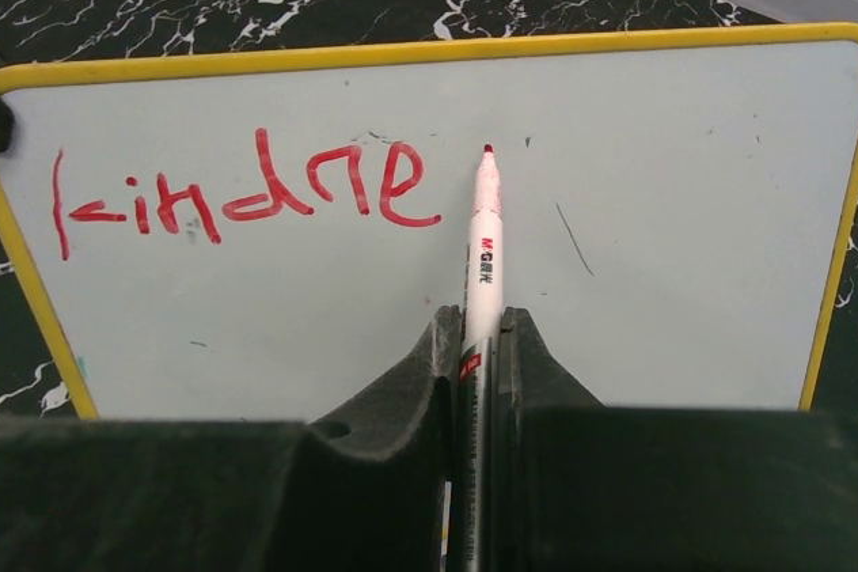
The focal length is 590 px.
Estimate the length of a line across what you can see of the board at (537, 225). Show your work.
True span ≈ 29.2 cm
Edges: (5, 246), (852, 214)
Apparent span = √((852 − 5)² + (246 − 214)²) = 848 px
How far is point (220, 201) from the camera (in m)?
0.180
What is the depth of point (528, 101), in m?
0.189
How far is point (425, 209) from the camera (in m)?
0.196
